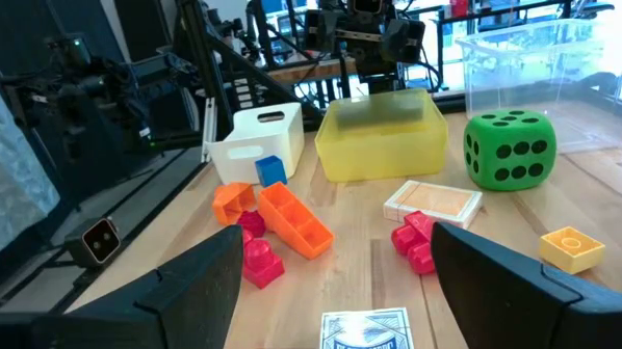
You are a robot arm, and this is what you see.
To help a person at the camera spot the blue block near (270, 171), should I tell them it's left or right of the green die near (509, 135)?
left
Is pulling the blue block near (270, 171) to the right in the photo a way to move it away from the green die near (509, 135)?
no
